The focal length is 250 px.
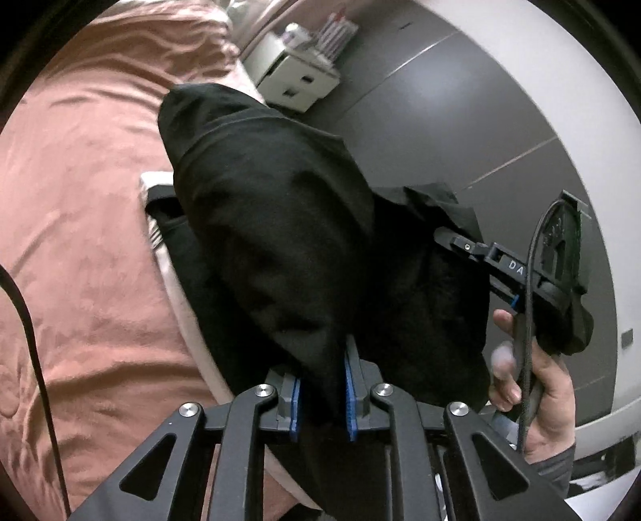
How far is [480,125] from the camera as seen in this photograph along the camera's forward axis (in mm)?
724

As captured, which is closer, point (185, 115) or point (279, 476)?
point (185, 115)

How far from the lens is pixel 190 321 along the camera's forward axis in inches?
7.37

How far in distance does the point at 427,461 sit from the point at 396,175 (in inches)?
45.27

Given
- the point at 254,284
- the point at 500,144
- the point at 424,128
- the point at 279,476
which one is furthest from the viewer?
the point at 424,128

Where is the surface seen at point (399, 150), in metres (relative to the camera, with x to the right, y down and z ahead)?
(0.346, -0.581, 0.987)

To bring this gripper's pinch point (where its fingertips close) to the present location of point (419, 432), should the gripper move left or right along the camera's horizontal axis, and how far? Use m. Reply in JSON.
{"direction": "right", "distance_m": 0.028}

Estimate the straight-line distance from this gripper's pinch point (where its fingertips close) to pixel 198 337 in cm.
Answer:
12.1

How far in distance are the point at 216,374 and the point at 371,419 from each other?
0.161 metres

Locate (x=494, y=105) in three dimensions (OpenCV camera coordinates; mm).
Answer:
(715, -720, 647)

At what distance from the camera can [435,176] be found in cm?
92.2

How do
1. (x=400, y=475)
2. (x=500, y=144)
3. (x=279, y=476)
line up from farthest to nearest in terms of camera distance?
(x=500, y=144), (x=279, y=476), (x=400, y=475)

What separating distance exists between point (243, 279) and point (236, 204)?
0.111 ft

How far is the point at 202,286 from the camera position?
155 mm

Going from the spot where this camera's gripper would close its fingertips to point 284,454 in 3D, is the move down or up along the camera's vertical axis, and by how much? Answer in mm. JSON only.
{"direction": "down", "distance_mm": 115}

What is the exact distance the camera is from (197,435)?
57 millimetres

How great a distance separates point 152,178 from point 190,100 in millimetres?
143

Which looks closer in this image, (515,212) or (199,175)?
(199,175)

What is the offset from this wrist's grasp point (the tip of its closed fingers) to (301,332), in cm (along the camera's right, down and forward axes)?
(-0.9, -1.2, -3.1)

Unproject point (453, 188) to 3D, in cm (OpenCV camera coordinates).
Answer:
(54.5, -37.3, 88.7)

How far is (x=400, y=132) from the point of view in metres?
0.954

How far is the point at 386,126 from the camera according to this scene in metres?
0.988

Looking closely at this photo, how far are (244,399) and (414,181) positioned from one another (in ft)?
3.649

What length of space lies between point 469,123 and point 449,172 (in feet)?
0.838

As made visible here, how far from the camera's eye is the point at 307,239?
0.340ft

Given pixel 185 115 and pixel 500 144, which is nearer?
pixel 185 115

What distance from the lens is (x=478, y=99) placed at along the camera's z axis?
681 mm
